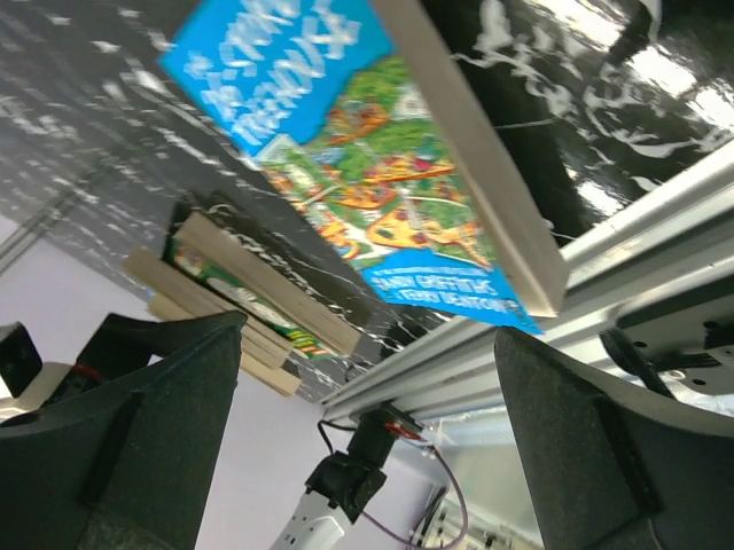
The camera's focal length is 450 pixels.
### What's the camera depth reading for pixel [471, 462]?
a: 1343 millimeters b: 658 millimeters
b

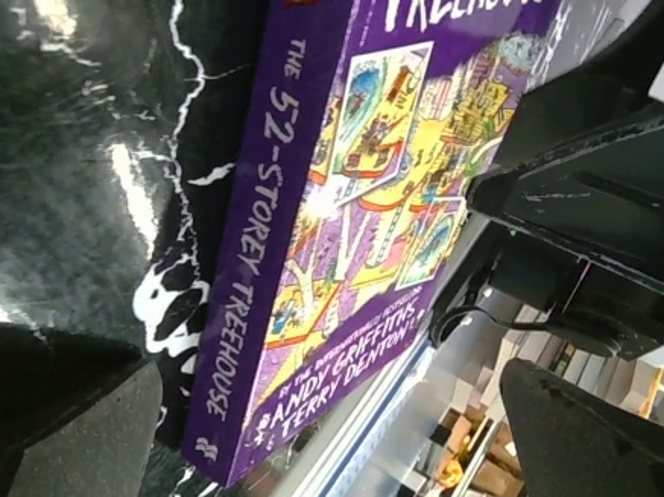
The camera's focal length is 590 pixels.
### What's the camera depth reading for pixel [369, 382]?
a: 729 millimeters b: 382 millimeters c: 1389 millimeters d: 201 millimeters
b

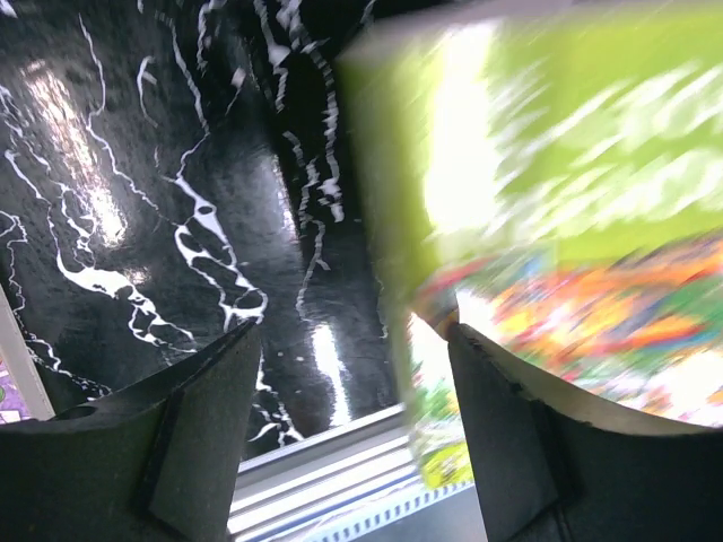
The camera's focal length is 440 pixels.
### What's the camera depth reading for pixel [75, 19]?
a: 252 millimeters b: 169 millimeters
b

